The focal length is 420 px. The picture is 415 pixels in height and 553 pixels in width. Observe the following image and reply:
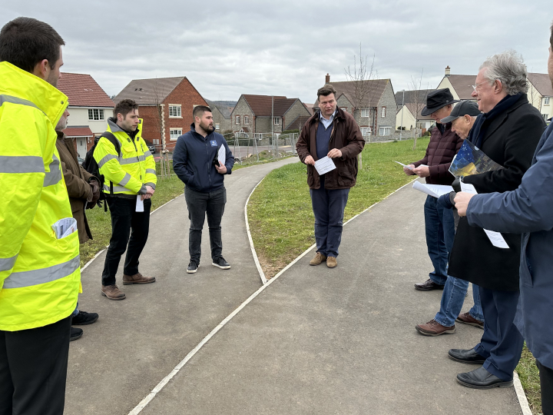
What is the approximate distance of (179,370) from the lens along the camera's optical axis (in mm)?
3516

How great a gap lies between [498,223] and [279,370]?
2.23 meters

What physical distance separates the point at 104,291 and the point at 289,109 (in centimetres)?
7179

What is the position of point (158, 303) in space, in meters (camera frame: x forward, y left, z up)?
(5.18, 1.45, -1.18)

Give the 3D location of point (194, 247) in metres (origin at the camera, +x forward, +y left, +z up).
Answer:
(6.36, 1.24, -0.61)

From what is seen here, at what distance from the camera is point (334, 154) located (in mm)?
5945

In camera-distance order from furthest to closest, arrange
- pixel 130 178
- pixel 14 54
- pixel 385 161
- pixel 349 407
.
pixel 385 161 > pixel 130 178 > pixel 349 407 > pixel 14 54

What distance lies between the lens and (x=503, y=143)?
3.11m

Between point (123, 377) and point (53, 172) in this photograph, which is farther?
point (123, 377)

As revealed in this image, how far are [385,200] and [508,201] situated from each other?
9148 mm

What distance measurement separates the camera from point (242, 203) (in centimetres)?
1190

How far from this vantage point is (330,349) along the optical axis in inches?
154

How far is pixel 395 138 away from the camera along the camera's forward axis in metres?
58.5

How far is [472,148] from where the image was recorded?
3.12m

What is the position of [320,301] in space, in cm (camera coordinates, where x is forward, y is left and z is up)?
(498, -52, -111)

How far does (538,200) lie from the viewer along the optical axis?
6.26ft

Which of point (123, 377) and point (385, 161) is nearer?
point (123, 377)

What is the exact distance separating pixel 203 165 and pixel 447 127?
3.33 metres

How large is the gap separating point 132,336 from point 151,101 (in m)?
53.9

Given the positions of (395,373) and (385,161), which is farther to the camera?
(385,161)

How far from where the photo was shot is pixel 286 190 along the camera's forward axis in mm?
13840

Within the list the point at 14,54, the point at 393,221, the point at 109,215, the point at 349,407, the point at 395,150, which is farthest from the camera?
the point at 395,150

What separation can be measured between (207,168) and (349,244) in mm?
2749
